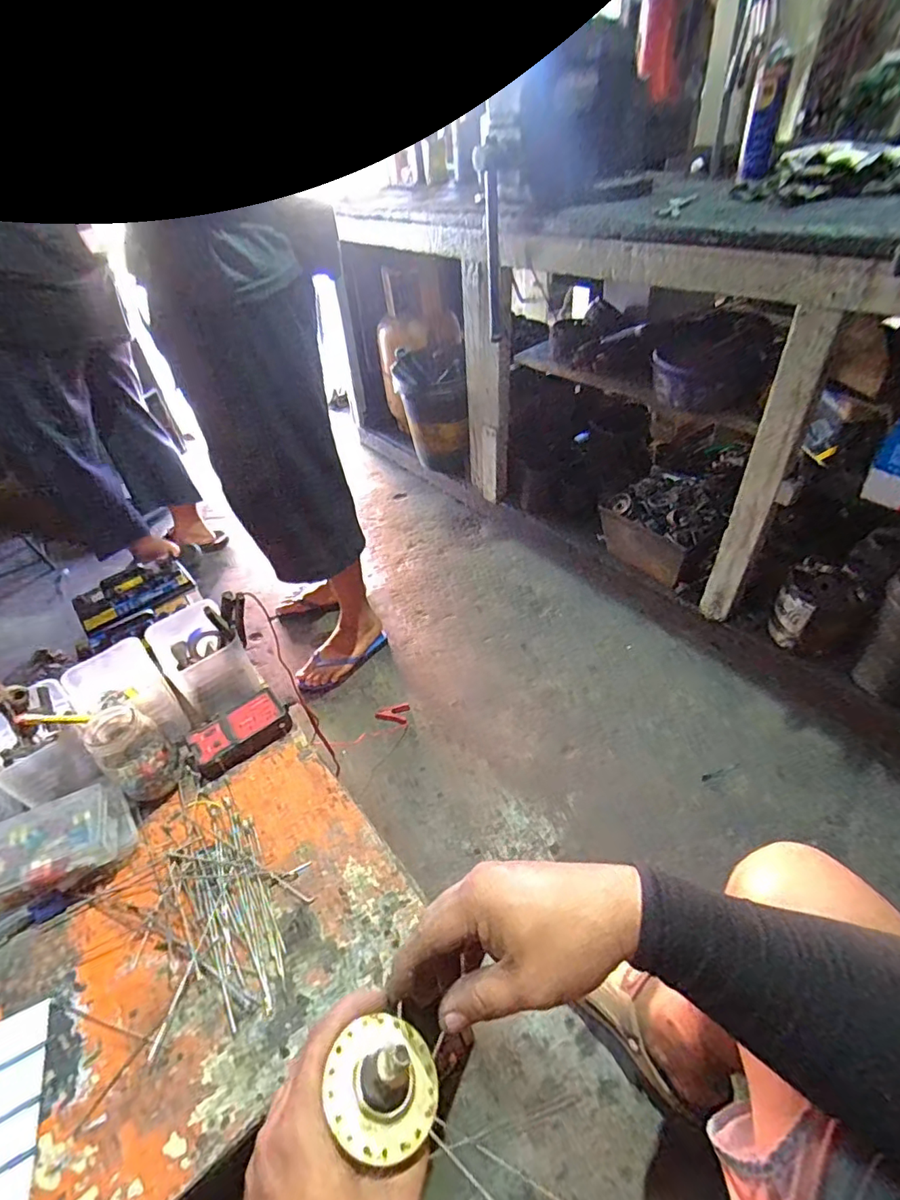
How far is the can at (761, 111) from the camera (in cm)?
112.8
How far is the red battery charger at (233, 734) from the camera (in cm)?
61.3
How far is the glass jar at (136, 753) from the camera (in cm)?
56.0
